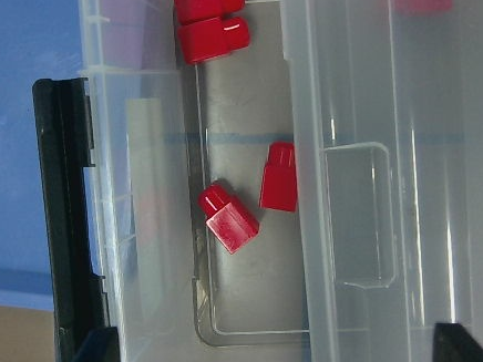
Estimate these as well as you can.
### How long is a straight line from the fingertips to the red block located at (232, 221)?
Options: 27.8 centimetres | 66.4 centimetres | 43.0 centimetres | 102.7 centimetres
27.8 centimetres

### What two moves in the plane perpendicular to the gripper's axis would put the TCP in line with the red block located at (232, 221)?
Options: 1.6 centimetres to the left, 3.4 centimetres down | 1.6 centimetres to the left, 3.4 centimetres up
1.6 centimetres to the left, 3.4 centimetres down

